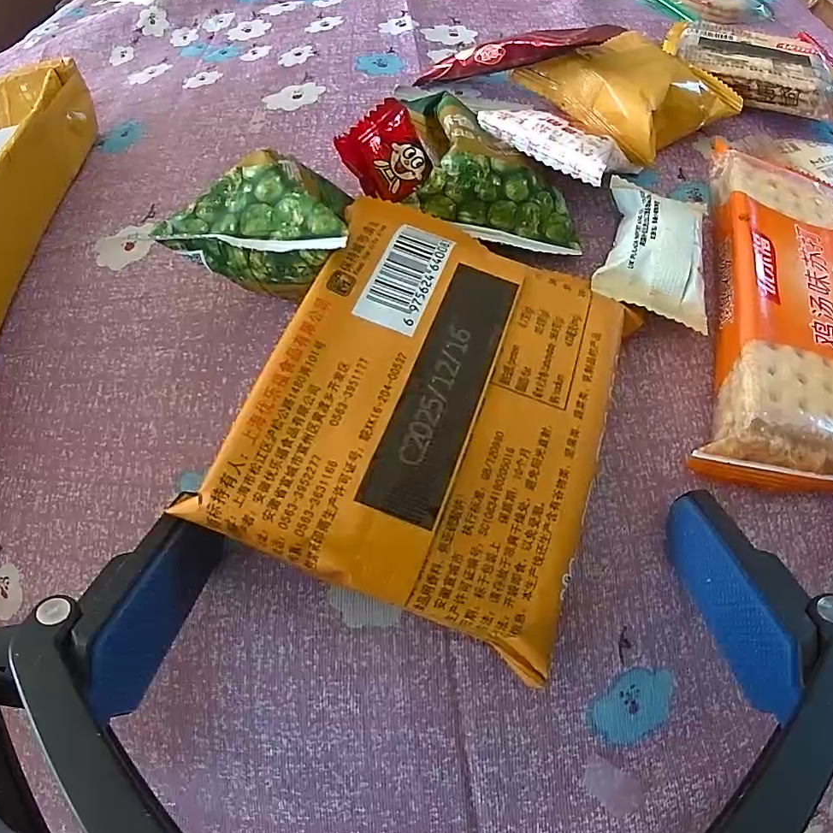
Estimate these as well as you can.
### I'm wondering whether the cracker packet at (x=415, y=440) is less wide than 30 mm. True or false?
false

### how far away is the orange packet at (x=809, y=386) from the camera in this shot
~108 mm

